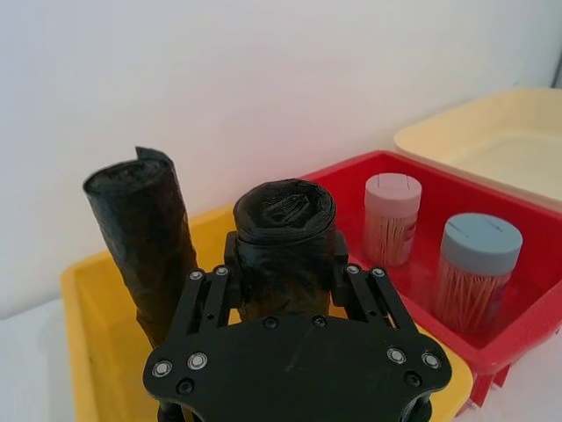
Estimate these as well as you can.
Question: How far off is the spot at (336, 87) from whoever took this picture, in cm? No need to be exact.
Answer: About 43 cm.

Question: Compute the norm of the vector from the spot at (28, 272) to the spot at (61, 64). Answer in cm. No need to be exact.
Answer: Roughly 20 cm.

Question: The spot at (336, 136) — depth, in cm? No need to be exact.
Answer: It's roughly 47 cm from the lens.

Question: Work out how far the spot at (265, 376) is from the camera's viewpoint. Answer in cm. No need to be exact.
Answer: It's about 10 cm away.

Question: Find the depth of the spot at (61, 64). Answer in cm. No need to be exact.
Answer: The depth is 28 cm.

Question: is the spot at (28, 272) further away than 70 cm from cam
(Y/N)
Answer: N

